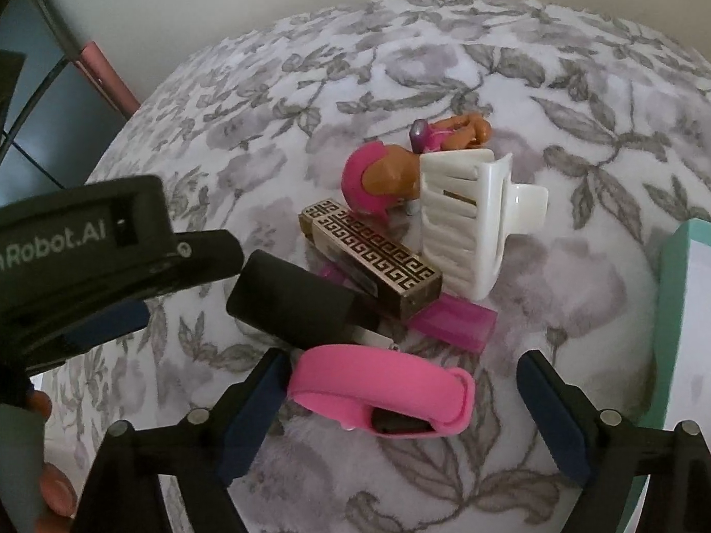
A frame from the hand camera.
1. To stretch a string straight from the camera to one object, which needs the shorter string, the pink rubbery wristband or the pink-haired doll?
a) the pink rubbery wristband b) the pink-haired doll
a)
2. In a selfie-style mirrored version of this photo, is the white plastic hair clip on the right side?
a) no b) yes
a)
